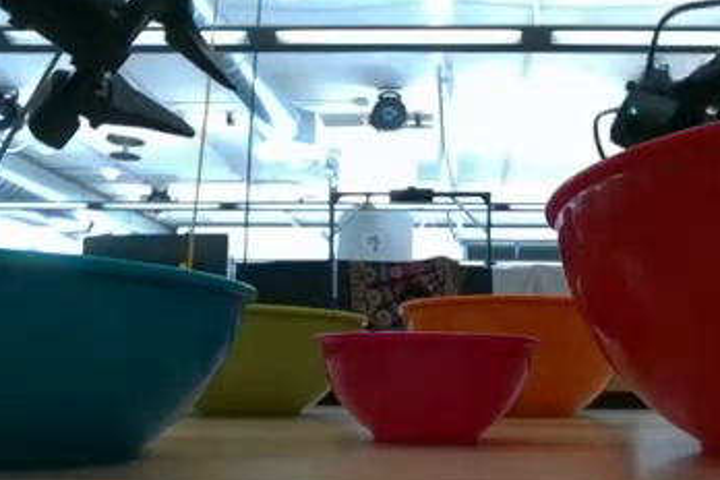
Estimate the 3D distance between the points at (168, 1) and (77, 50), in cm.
7.5
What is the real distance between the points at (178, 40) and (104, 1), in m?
0.052
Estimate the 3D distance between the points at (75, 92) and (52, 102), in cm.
1.8
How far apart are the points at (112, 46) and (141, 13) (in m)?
0.032
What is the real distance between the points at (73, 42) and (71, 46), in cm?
0.5
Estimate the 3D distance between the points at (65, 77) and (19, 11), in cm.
6.9
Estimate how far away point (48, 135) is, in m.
0.503
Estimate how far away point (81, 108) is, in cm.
50.7
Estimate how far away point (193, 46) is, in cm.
49.7
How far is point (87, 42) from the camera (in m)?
0.470
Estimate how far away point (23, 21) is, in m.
0.450
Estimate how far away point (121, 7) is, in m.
0.478
